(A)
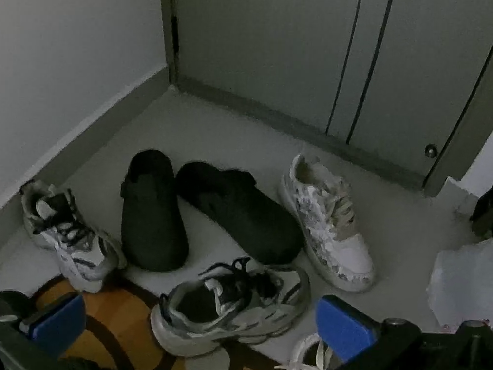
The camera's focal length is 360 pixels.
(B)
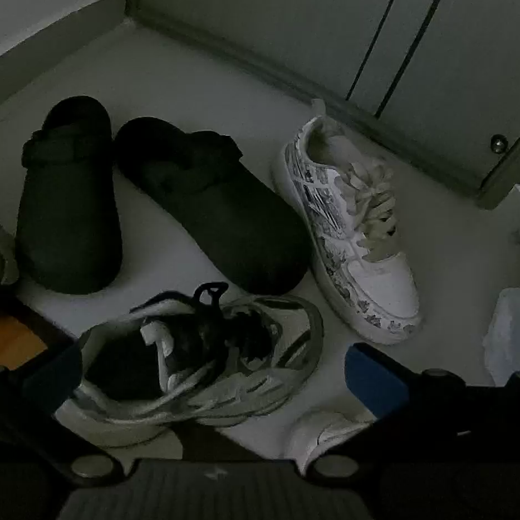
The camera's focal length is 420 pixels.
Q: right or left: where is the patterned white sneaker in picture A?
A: left
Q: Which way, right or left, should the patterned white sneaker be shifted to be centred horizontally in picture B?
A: left
